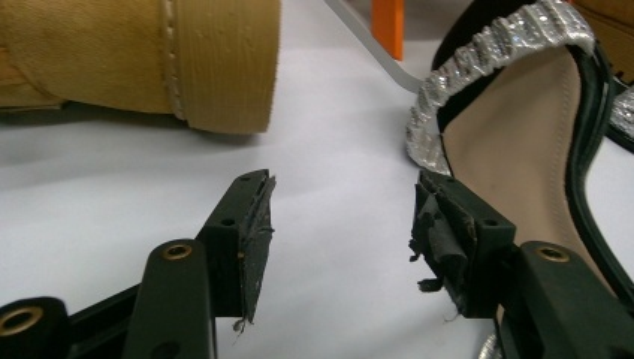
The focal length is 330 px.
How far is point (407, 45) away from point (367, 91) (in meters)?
0.083

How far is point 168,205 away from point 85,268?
0.039 metres

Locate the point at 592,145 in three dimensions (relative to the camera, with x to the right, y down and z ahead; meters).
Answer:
(0.119, -0.015, 0.139)

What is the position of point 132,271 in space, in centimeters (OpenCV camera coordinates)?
(-7.3, 3.6, 12.8)

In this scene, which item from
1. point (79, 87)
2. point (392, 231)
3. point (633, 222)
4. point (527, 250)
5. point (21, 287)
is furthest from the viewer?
point (633, 222)

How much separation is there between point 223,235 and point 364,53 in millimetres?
249

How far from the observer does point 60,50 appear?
0.122 m

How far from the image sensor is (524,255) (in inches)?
2.65

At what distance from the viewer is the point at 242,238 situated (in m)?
0.072

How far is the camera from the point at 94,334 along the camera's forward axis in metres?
0.060

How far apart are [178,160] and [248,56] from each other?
0.070 m

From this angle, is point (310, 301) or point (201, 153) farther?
point (201, 153)

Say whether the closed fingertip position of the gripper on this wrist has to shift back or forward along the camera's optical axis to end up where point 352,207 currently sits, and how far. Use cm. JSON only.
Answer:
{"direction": "forward", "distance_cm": 5.9}

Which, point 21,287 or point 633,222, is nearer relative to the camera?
point 21,287

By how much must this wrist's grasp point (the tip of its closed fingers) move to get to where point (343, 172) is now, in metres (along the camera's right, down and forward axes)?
(0.005, -0.011, 0.073)

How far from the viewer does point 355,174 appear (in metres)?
0.188

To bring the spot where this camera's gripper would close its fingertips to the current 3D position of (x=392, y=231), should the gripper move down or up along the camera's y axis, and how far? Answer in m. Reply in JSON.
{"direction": "down", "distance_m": 0.019}

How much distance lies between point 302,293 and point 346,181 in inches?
2.72

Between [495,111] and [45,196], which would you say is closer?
[45,196]

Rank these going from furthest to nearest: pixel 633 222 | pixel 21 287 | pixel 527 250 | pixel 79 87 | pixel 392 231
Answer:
pixel 633 222 > pixel 392 231 > pixel 79 87 > pixel 21 287 > pixel 527 250

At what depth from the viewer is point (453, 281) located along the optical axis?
79 millimetres

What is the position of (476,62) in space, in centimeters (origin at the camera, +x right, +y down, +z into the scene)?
(7.9, -5.9, 16.0)

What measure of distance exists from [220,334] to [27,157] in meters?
0.121

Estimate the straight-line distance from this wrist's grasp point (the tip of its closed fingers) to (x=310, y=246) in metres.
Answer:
0.048

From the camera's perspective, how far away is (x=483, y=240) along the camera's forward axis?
73 millimetres

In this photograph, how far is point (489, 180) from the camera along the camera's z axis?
0.566 feet

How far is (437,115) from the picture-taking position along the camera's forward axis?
20.7 cm
